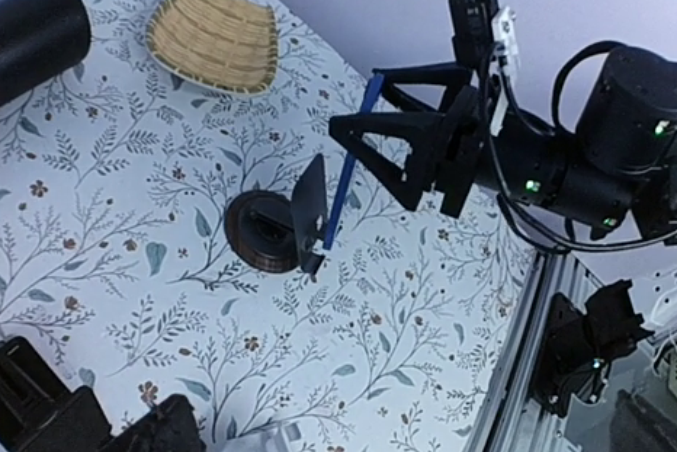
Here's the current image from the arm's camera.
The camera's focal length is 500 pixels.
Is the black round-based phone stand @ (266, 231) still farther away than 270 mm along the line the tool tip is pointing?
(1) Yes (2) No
1
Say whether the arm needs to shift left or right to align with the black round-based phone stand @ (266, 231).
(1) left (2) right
1
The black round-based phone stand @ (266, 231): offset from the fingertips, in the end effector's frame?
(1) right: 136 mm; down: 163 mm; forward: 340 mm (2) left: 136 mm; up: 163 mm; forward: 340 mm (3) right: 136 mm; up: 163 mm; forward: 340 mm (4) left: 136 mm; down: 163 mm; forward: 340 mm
4
